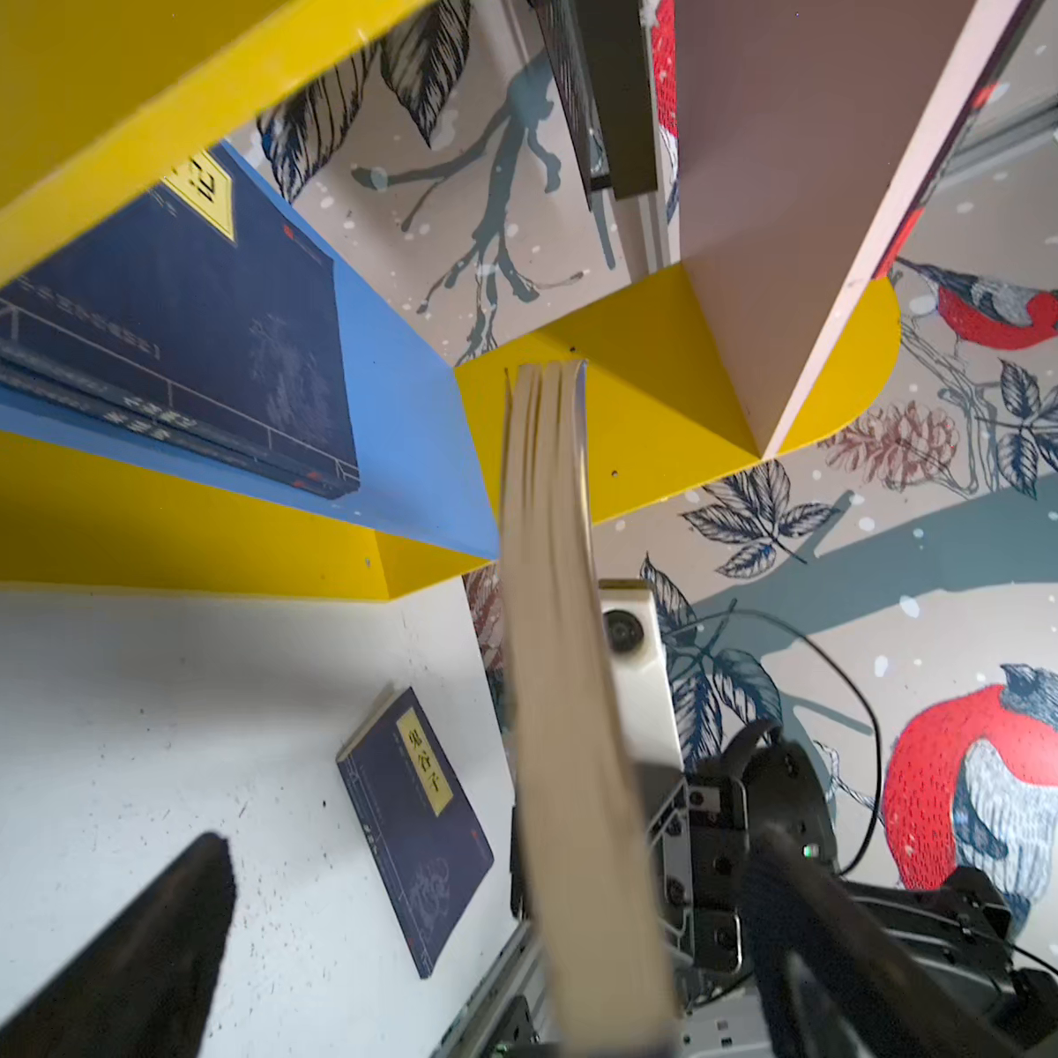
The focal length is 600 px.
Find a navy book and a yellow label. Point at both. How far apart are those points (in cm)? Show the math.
Navy book: pixel (432, 853), depth ≈ 54.3 cm
Yellow label: pixel (409, 725), depth ≈ 57.5 cm
Offset in the image plane ≈ 10.3 cm
Depth offset = 57.5 - 54.3 = 3.2 cm
Distance = sqrt(offset in the image plane^2 + depth offset^2) = sqrt(10.3^2 + 3.2^2) = 10.8 cm
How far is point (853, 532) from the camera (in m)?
0.761
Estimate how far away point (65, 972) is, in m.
0.067
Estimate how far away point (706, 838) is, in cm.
24.4
